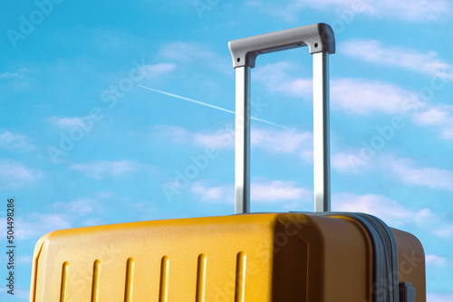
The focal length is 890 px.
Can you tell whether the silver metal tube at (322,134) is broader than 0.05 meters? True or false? False.
